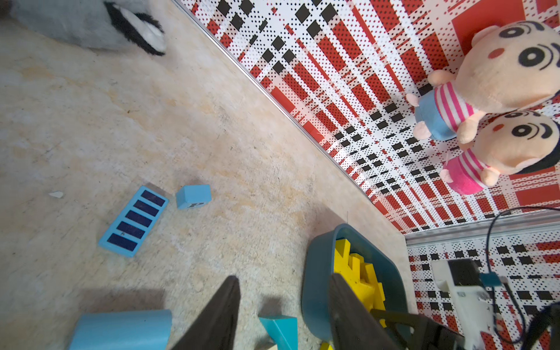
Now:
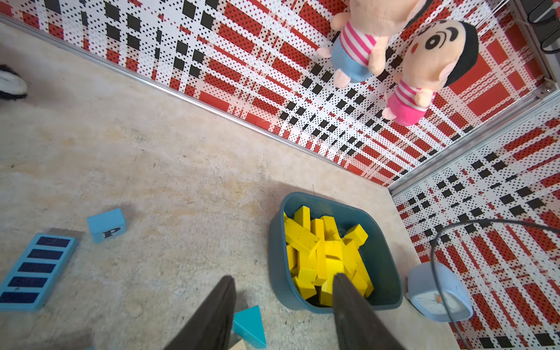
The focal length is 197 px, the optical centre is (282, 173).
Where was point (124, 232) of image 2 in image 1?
[201, 206]
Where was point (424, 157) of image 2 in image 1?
[451, 222]
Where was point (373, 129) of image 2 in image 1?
[415, 178]
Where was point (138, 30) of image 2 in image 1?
[247, 13]
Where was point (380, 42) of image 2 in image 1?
[477, 114]
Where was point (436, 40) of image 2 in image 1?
[526, 130]
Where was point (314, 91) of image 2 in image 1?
[378, 125]
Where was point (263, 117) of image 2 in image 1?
[320, 130]
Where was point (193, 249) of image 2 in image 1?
[248, 242]
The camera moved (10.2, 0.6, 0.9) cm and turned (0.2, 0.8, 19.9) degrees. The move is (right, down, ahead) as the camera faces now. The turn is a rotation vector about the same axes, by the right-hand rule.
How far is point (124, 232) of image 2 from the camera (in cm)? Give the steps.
In image 1: (201, 206)
Lens distortion: small
Corrected for the turn = (201, 206) rotated by (-0.2, -0.8, -19.9) degrees = (214, 233)
Parallax in x = 214 - 124 = 90 px
Pixels from centre = 214 - 282 = -68 px
Depth = (focal length * move right - pixels from centre * move ahead) / parallax = (197 * 10.2 - (-68) * 0.9) / 90 = (2009.4 - (-61.2)) / 90 = 2070.6 / 90 = 23.0 cm
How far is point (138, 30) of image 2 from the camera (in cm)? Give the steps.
In image 1: (247, 13)
Lens distortion: small, but non-square pixels can throw off triangulation
Estimated depth ≈ 36.3 cm
